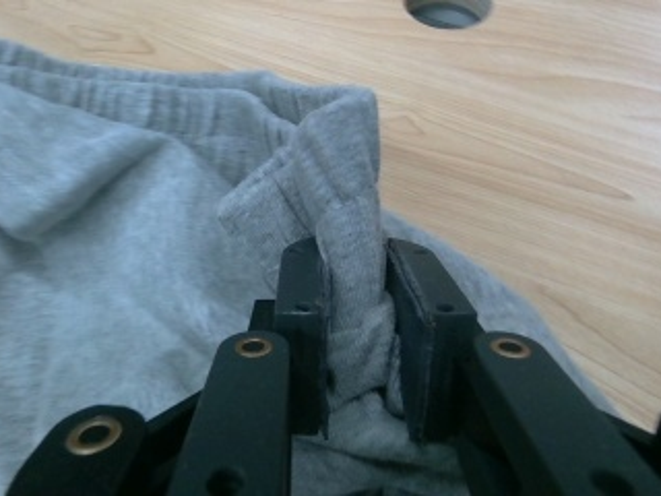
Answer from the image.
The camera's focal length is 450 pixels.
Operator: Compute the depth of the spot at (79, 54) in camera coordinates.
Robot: 9.7 inches.
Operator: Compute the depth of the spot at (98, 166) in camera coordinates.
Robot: 6.1 inches.
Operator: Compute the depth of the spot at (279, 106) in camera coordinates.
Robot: 7.2 inches.
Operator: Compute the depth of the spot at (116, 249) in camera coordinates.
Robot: 5.8 inches.
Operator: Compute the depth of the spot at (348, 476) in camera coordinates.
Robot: 3.7 inches.
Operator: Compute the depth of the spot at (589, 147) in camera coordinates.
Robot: 8.1 inches.
